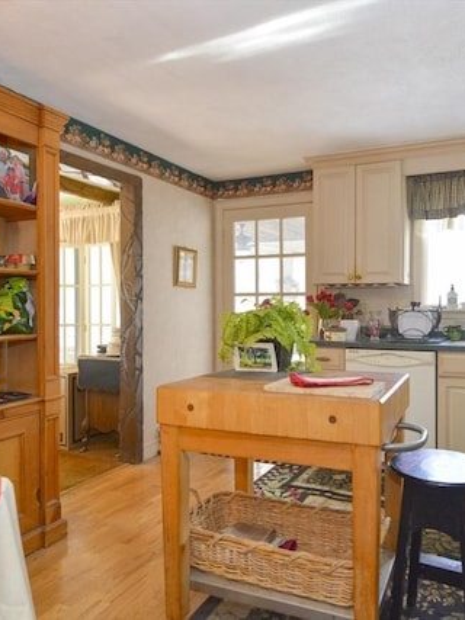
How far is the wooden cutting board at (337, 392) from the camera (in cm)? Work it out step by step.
Endpoints: (265, 386), (381, 390)
Physical size ≈ 36.6 cm
Apparent size = √((381 - 265)² + (390 - 386)²) = 116 px
Focal length ≈ 460 px
Depth = focal length × physical size / apparent size = 460 × 36.6 / 116 = 145.1 cm
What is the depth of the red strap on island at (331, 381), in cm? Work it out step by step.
Endpoints: (289, 379), (373, 383)
Physical size ≈ 27.4 cm
Apparent size = √((373 - 289)² + (383 - 379)²) = 84 px
Depth = focal length × physical size / apparent size = 460 × 27.4 / 84 = 150.0 cm
